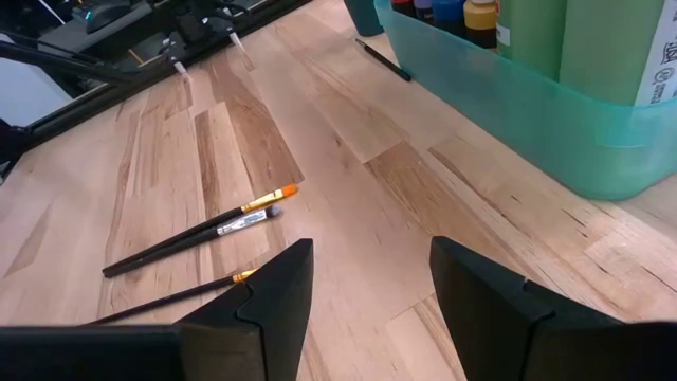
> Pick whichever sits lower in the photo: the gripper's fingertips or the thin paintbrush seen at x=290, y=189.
The gripper's fingertips
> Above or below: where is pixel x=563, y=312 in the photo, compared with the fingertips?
Below
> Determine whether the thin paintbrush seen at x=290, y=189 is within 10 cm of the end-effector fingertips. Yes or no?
No
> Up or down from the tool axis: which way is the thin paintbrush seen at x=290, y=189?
Down
